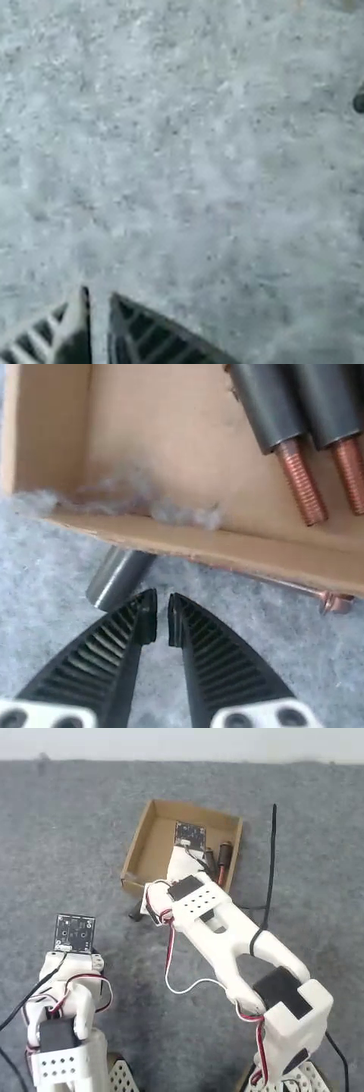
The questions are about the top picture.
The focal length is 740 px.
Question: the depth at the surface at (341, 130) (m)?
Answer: 0.176 m

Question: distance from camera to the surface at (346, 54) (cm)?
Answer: 18.6 cm

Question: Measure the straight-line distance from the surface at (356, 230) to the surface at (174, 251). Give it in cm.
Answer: 4.1 cm

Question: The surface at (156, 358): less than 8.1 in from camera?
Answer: yes

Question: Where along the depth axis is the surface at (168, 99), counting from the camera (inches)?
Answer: 7.4 in

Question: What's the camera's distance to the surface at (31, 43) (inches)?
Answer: 7.9 in

